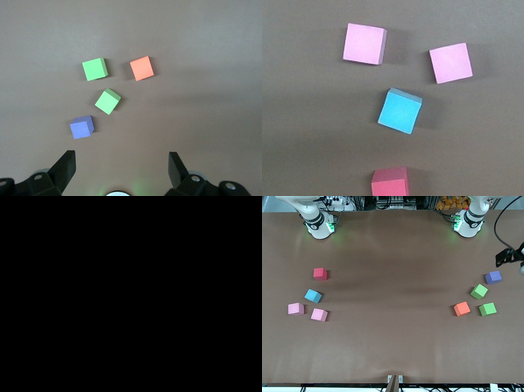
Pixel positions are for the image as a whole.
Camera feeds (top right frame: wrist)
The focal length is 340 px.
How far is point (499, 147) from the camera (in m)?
0.654
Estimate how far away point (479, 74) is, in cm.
63.8
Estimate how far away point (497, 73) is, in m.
0.639
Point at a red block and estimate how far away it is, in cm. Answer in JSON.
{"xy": [391, 190], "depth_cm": 59.2}
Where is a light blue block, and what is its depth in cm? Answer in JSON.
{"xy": [398, 111], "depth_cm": 58.5}
